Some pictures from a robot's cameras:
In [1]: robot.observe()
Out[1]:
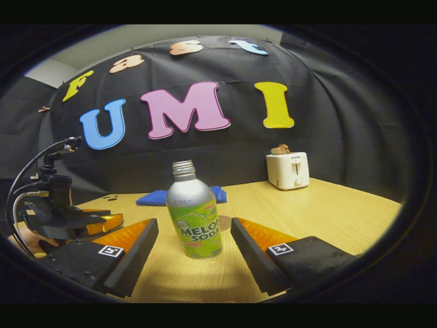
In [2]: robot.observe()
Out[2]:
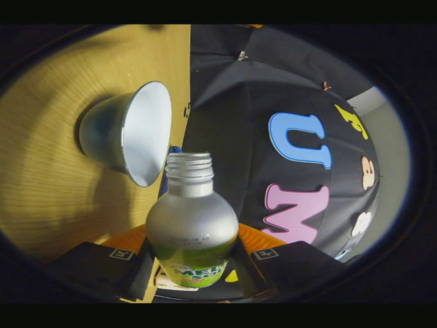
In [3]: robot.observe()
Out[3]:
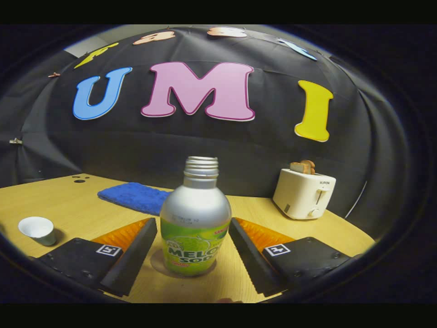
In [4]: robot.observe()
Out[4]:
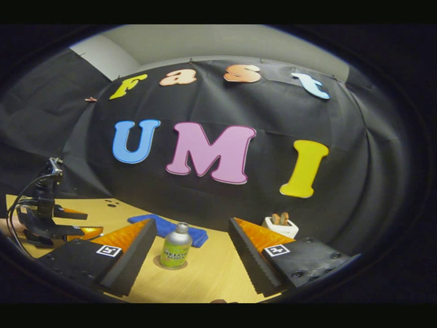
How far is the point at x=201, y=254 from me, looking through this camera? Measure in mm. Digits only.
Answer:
428
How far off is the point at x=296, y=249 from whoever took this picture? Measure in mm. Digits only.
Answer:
73
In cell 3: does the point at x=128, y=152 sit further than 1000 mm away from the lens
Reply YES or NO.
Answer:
NO
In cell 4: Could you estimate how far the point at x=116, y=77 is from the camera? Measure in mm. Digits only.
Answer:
884
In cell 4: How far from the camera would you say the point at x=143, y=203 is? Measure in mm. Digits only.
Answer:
724
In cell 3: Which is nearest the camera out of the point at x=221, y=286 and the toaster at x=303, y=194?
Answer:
point at x=221, y=286
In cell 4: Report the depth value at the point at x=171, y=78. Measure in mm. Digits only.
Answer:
807
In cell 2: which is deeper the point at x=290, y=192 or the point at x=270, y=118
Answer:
point at x=270, y=118
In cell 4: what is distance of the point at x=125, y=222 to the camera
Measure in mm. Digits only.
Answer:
521
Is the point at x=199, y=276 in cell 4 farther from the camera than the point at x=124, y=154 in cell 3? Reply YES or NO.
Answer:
NO
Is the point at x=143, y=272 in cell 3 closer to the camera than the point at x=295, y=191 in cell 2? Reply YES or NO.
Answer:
YES
